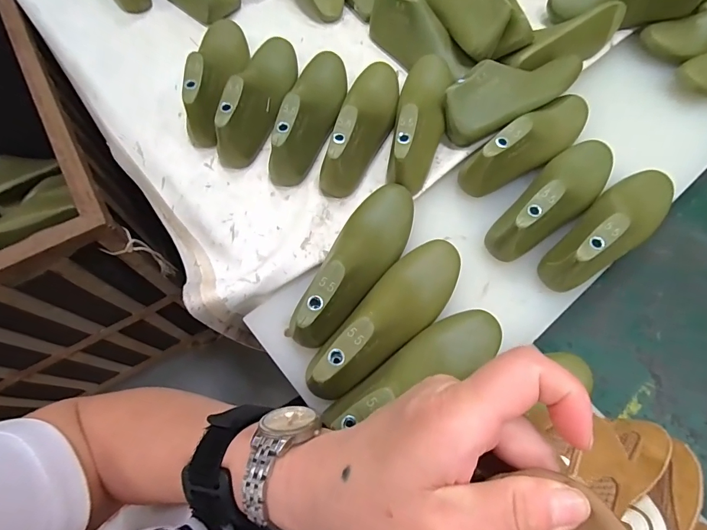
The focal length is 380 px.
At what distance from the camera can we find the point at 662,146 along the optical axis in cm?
57.2

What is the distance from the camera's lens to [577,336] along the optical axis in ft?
1.655

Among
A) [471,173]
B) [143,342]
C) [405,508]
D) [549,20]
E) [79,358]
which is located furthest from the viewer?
[143,342]

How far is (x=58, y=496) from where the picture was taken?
190mm

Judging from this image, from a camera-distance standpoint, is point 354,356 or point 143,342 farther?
point 143,342

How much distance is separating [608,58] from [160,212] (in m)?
0.749

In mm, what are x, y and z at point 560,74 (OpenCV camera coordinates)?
(292, -269, 540)

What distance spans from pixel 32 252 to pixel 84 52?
0.337 m

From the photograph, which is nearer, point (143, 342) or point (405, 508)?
point (405, 508)

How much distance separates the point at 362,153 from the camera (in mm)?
512

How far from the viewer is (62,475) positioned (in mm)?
197

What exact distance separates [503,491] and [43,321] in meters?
0.737

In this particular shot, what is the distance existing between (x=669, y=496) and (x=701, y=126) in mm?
550

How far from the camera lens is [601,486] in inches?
7.97

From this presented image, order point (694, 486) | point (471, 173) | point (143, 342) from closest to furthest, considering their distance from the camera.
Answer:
1. point (694, 486)
2. point (471, 173)
3. point (143, 342)

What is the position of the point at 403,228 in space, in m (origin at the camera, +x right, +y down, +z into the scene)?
(0.062, -0.046, 0.476)

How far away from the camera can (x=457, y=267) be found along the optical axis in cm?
45.4

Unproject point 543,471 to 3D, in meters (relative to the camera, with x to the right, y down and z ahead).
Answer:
(0.073, 0.080, 0.148)

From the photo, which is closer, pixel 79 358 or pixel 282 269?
pixel 282 269

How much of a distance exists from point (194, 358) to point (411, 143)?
3.046ft

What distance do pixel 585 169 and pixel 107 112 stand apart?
0.681 metres

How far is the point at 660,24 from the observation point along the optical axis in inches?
24.56

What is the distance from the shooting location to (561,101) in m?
0.537
